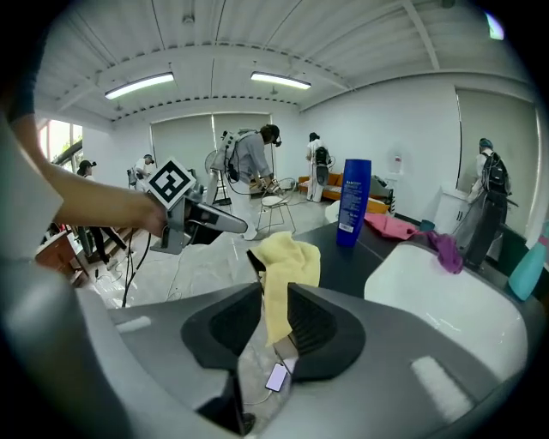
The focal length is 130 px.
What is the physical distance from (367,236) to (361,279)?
0.156m

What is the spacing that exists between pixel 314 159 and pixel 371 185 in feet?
4.608

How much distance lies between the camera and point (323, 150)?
2.524 meters

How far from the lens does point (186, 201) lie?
0.190m

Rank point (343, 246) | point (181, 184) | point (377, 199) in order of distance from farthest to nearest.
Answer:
point (377, 199) → point (343, 246) → point (181, 184)

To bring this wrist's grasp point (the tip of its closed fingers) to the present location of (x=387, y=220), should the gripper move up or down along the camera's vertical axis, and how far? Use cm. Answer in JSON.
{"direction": "up", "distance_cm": 4.9}

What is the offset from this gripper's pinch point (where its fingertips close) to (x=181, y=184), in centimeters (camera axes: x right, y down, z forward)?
(-13.9, -10.8, 7.1)

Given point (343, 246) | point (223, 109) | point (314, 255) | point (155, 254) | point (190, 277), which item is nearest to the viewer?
point (314, 255)

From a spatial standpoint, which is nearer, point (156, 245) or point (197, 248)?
point (156, 245)

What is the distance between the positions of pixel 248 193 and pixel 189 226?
136.8cm

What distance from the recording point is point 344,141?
2771 millimetres

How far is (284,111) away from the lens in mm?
3522

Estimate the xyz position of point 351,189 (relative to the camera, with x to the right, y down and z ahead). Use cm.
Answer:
(14.9, -5.9, 22.4)

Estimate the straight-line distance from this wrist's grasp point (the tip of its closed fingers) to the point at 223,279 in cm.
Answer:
134.3

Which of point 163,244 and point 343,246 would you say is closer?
point 163,244

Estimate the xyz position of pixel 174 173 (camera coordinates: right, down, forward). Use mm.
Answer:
(-159, -74, 173)

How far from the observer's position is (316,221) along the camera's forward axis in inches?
87.13

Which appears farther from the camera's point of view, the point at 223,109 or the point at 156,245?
the point at 223,109

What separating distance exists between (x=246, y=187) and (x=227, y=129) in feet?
9.946

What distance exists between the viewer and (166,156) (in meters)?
2.837

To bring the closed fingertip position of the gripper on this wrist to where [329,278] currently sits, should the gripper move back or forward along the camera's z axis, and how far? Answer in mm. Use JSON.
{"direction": "forward", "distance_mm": 89}

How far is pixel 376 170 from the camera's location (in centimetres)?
228.8

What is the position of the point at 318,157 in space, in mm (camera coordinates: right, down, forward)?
(987, -1364, 2597)

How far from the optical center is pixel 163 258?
4.708ft

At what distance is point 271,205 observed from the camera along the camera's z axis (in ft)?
5.494

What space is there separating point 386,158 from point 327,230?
3.006 metres

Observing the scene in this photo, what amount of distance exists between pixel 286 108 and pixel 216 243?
14.888 feet
